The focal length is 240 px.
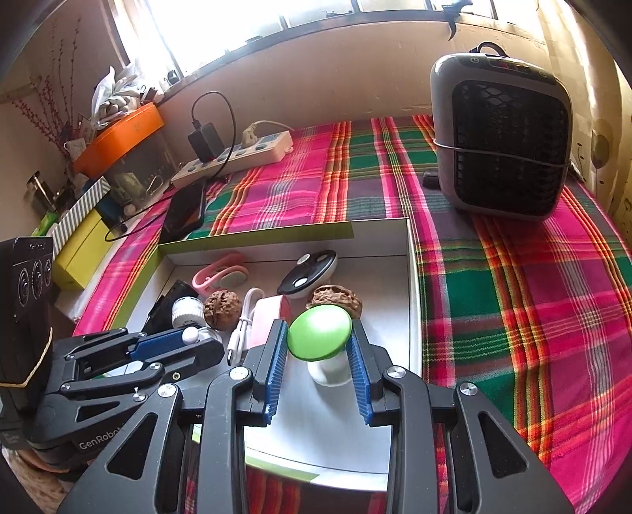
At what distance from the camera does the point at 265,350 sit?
91 millimetres

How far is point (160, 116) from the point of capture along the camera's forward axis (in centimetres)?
44.0

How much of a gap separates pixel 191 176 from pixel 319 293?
1.289 ft

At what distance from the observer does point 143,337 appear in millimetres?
132

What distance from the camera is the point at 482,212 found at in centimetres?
16.0

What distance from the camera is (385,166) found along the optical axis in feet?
0.837

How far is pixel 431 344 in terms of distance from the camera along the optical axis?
4.82 inches

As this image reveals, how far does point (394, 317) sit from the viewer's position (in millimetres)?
140

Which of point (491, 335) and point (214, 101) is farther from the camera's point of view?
point (214, 101)

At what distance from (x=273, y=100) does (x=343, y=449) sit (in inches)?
21.32

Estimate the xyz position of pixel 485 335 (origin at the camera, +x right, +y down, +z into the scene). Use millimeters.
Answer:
(101, 41, 113)

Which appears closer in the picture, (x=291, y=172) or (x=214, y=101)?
(x=291, y=172)

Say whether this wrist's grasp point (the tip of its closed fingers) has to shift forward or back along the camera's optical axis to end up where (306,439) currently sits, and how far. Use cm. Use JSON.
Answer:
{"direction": "back", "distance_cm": 2.3}

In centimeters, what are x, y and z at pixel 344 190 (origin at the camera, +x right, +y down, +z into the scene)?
(3.1, -7.8, 24.3)

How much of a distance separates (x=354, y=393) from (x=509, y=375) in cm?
9.1

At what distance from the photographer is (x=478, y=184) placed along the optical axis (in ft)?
0.472

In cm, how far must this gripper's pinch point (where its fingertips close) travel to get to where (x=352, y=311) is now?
2.3

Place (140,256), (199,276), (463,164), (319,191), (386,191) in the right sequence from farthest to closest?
(140,256) > (319,191) > (386,191) > (199,276) > (463,164)

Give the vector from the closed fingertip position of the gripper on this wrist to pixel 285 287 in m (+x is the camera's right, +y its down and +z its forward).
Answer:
(-0.019, -0.022, 0.026)

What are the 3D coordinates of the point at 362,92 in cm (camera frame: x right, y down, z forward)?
(9.0, -32.8, 37.0)

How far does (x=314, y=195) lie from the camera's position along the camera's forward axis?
25.0cm

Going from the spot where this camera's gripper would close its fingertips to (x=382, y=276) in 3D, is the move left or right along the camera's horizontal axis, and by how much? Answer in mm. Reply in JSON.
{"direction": "right", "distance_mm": 45}

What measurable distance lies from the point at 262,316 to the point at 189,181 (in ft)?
1.267

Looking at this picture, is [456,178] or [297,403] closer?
[297,403]

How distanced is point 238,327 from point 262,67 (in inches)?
19.02

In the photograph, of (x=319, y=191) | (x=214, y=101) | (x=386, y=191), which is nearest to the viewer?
(x=386, y=191)

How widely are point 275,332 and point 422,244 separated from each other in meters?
0.127
